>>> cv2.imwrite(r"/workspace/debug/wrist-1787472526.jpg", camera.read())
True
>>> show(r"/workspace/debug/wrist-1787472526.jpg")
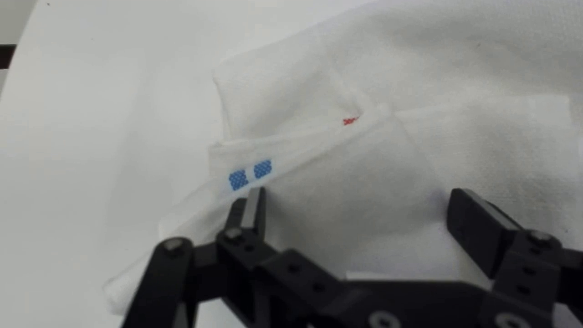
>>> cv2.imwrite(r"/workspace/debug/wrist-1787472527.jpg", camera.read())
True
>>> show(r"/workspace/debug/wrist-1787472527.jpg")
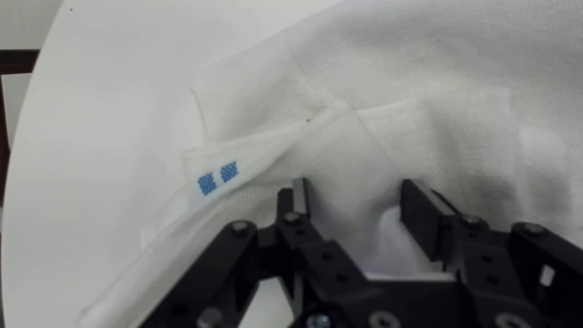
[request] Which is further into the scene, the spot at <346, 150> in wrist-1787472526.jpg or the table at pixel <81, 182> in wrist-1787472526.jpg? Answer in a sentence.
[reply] The table at pixel <81, 182> in wrist-1787472526.jpg is more distant.
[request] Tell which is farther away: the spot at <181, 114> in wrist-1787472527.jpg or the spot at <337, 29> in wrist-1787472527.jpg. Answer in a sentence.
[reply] That's the spot at <181, 114> in wrist-1787472527.jpg.
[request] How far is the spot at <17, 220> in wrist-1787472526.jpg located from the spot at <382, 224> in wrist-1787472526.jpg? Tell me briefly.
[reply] roughly 30.9 cm
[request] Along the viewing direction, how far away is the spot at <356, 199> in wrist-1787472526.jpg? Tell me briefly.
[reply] Approximately 16.1 cm.
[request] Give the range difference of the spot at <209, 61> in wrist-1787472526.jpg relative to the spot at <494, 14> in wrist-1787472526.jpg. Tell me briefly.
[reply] Something like 6.8 cm.
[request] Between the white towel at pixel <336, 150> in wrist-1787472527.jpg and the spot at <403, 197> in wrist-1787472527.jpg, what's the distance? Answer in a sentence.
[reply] I'd say 4.1 cm.
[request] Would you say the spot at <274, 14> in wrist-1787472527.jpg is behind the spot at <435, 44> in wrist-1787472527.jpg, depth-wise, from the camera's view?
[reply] Yes
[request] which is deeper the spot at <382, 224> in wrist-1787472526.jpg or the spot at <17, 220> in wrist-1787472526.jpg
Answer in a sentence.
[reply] The spot at <17, 220> in wrist-1787472526.jpg is further away.
